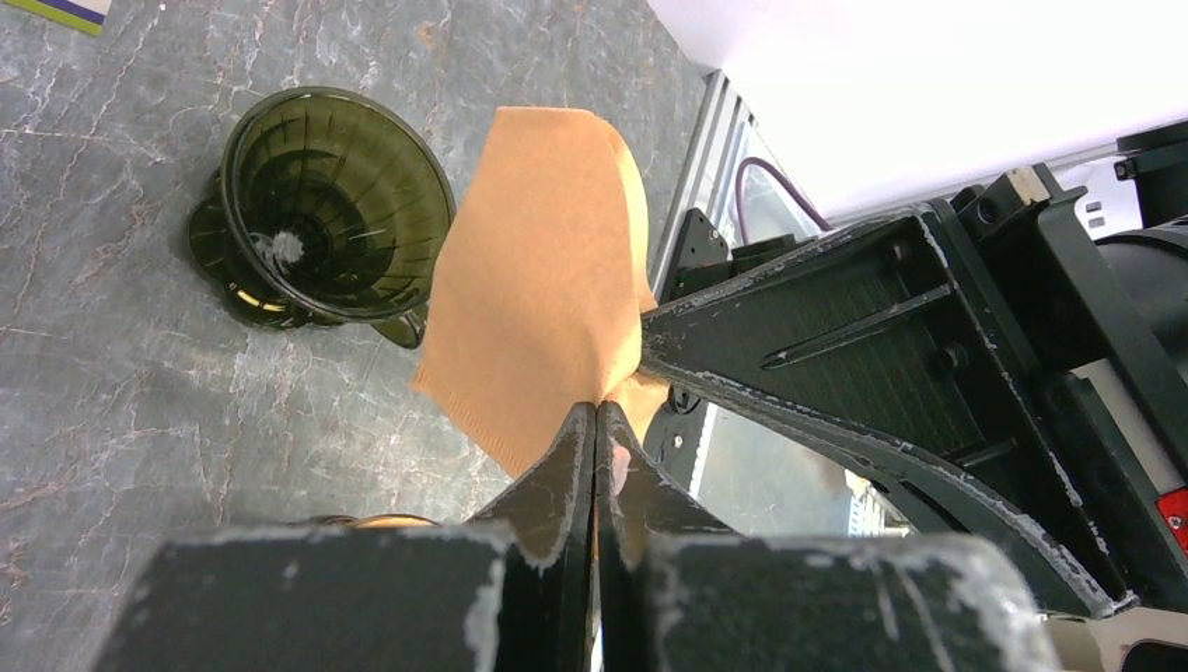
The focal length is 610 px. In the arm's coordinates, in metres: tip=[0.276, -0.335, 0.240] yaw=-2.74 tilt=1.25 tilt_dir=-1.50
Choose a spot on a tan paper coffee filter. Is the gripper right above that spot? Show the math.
Tan paper coffee filter: pixel (542, 297)
Where the gripper would land: (524, 422)
Error right in the image ≈ -0.013 m, after correcting for the viewing angle (in raw pixels, the point is right of the landing spot)
Error up in the image ≈ 0.028 m
Image right, in the arm's axes = (cos(yaw), sin(yaw)) = (cos(-2.74), sin(-2.74)) = (-0.920, -0.391)
Image up, in the arm's axes = (-sin(yaw), cos(yaw)) = (0.391, -0.920)
Move = error right × image right + error up × image up = -0.013 × (-0.920, -0.391) + 0.028 × (0.391, -0.920) = (0.023, -0.021) m
Goal = tip + move = (0.276, -0.335) + (0.023, -0.021) = (0.299, -0.356) m
Length of the move = √(0.023² + (-0.021)²) = 0.031 m
Lined up (within 0.02 m)? 0.031 ≥ 0.02, so no
